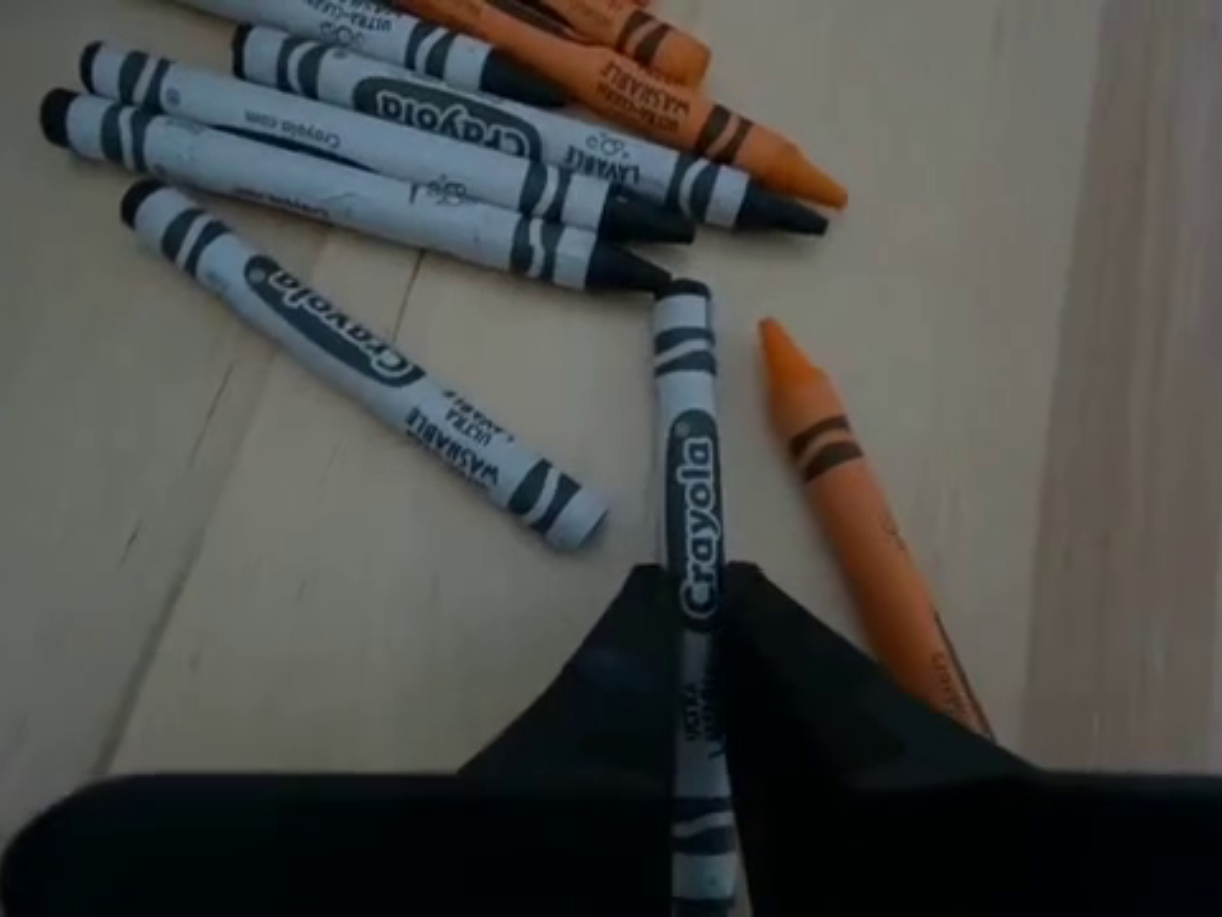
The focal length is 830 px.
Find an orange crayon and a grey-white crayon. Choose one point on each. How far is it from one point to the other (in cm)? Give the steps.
Orange crayon: at (630, 92), depth ≈ 12.4 cm
Grey-white crayon: at (334, 345), depth ≈ 11.2 cm
Offset across the image ≈ 5.7 cm
Depth offset = 12.4 - 11.2 = 1.2 cm
Distance = √(offset across the image² + depth offset²) = √(5.7² + 1.2²) = 5.8 cm
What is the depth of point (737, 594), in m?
0.094
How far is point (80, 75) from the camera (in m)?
0.118
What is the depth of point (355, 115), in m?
0.119
